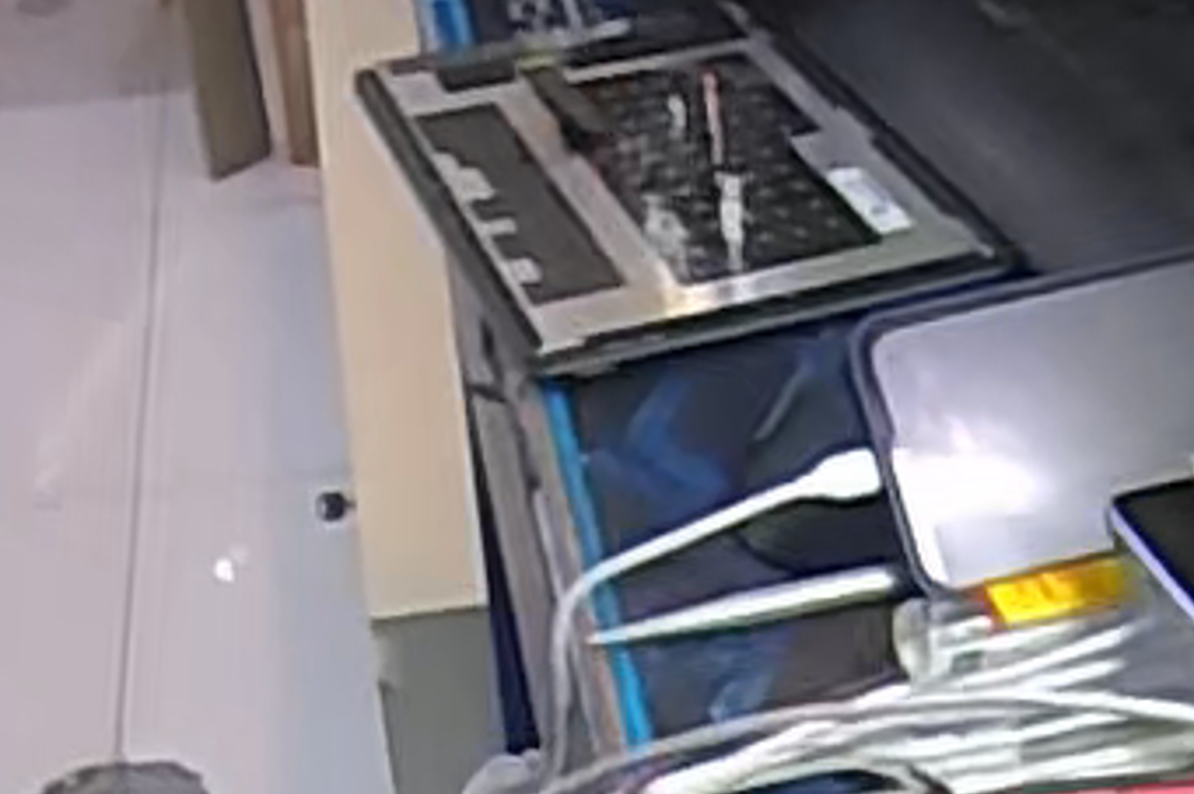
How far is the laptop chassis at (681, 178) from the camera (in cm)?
78.7
